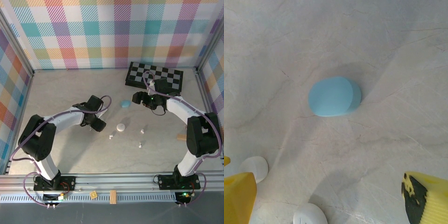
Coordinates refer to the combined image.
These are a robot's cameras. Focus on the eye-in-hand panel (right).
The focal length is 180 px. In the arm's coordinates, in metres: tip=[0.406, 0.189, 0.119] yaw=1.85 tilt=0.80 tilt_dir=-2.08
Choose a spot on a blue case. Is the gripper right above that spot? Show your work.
Blue case: pixel (334, 96)
Going straight down, the gripper lands at: (392, 154)
Offset right in the picture ≈ -0.048 m
Offset up in the picture ≈ 0.058 m
Picture right, in the arm's axes = (cos(yaw), sin(yaw)) = (cos(1.85), sin(1.85)) = (-0.276, 0.961)
Picture up, in the arm's axes = (-sin(yaw), cos(yaw)) = (-0.961, -0.276)
Move = offset right · picture right + offset up · picture up = -0.048 · (-0.276, 0.961) + 0.058 · (-0.961, -0.276) = (-0.042, -0.062) m
Goal = tip + move = (0.406, 0.189) + (-0.042, -0.062) = (0.364, 0.127) m
Distance to move = √((-0.042)² + (-0.062)²) = 0.075 m
Lined up (within 0.02 m)? 0.075 ≥ 0.02, so no
